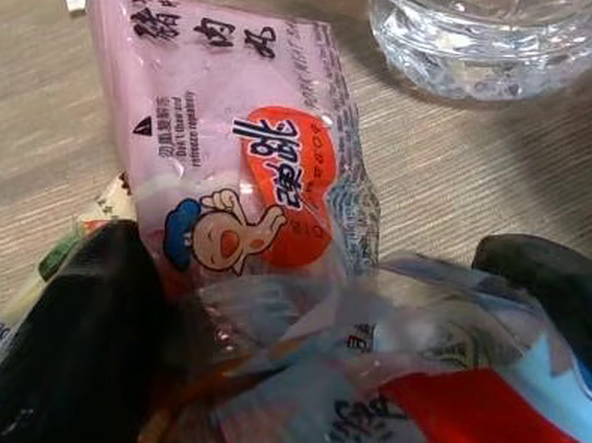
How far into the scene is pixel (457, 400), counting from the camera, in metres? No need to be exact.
0.06 metres or so.

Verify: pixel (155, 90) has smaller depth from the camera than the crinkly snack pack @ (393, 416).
no

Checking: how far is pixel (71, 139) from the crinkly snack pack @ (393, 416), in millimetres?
Around 140 millimetres, point to point.

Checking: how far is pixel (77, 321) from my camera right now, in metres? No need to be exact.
The depth is 0.07 metres.

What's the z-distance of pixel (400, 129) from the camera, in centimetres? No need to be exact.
Approximately 15 centimetres.

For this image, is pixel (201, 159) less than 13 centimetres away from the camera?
yes

